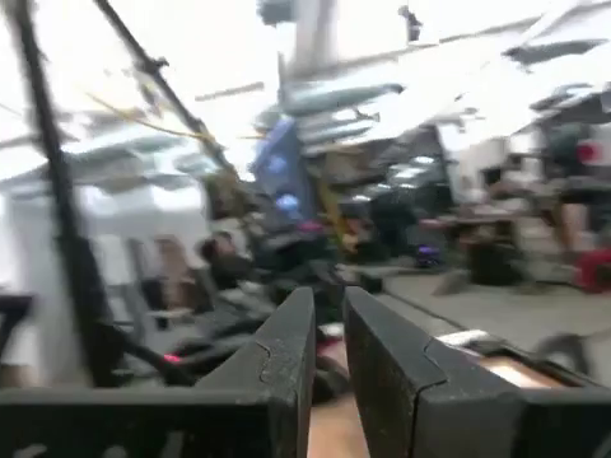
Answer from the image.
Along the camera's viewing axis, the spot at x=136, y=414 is 3.5cm out.
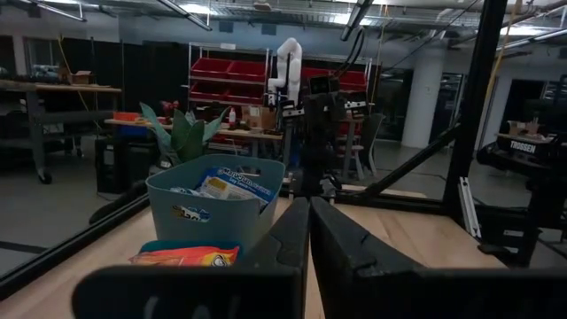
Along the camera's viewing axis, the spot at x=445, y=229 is 64.7cm out.
